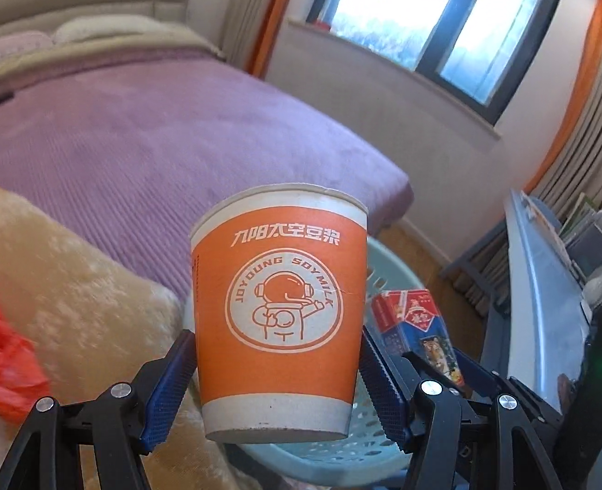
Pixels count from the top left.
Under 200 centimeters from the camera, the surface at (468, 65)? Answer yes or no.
Yes.
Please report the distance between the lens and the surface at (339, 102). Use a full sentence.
Along the camera's viewing axis, the surface at (339, 102) is 1.732 meters out.
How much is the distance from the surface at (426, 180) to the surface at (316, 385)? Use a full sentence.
The direct distance between the surface at (426, 180) and the surface at (316, 385) works out to 1.765 meters.
